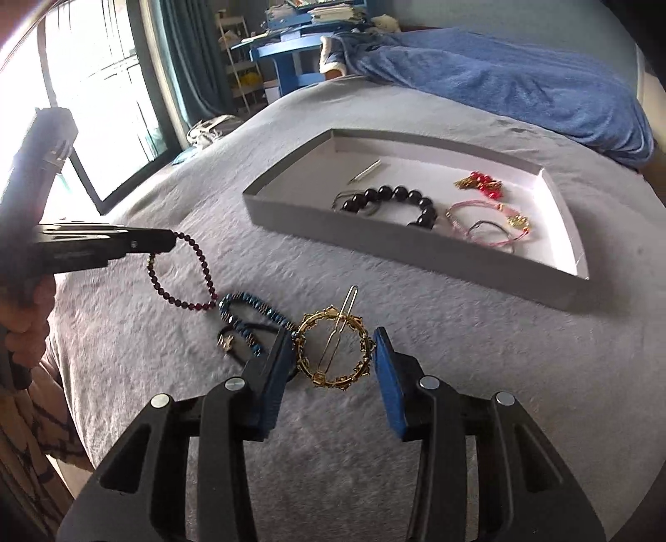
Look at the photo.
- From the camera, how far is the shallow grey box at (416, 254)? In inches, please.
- 6.8 inches
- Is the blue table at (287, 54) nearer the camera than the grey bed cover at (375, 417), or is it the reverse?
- the grey bed cover
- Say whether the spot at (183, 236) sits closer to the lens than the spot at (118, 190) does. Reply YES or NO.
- YES
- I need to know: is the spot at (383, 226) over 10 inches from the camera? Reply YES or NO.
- NO
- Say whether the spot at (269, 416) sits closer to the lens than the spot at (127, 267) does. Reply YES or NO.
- YES
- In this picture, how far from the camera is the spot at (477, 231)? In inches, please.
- 7.7 inches
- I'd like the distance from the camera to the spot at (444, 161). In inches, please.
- 10.8 inches
